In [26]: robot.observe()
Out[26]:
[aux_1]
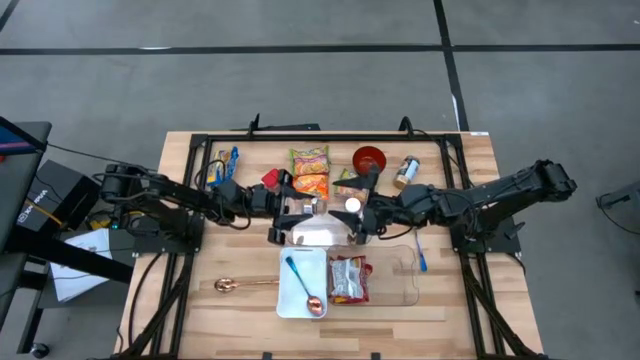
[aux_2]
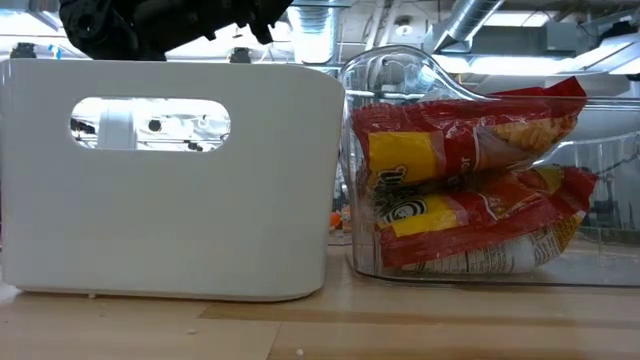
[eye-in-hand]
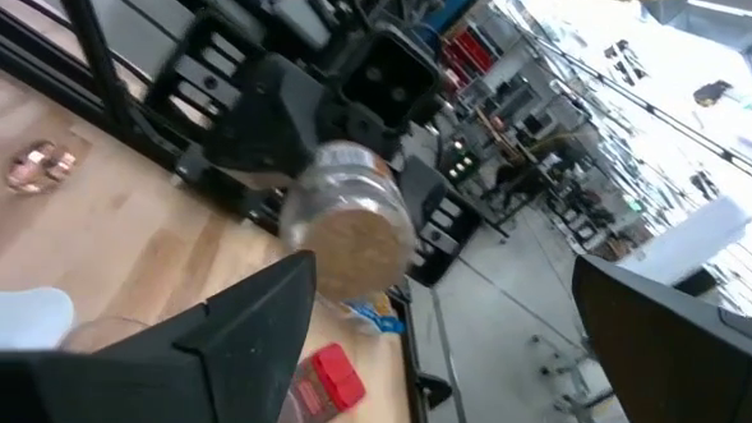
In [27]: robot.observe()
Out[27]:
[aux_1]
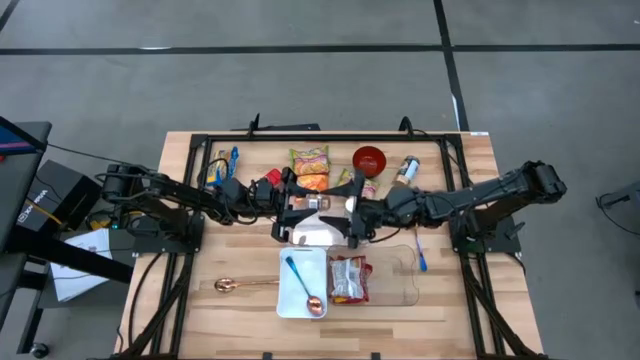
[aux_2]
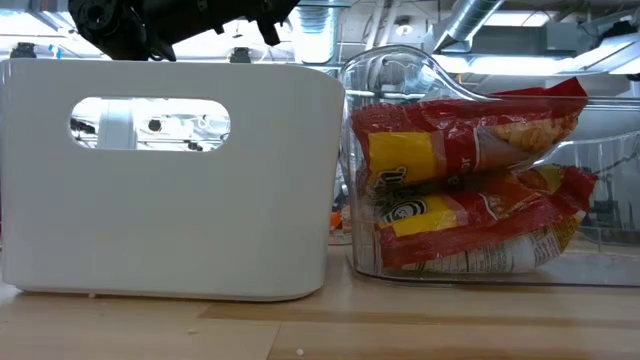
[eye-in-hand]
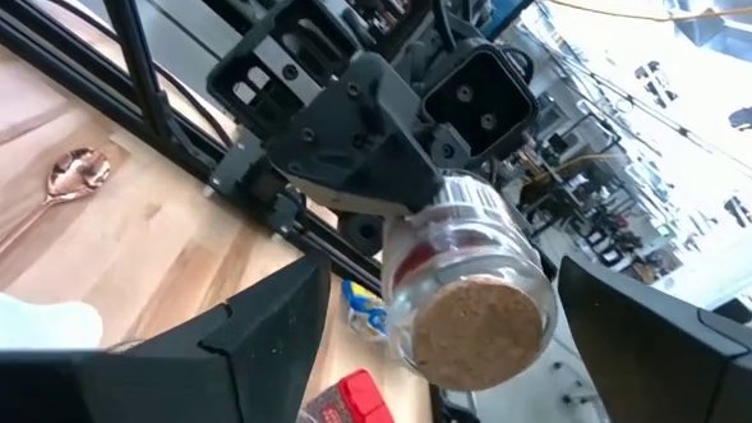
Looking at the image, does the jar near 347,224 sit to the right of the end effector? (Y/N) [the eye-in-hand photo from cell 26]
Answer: N
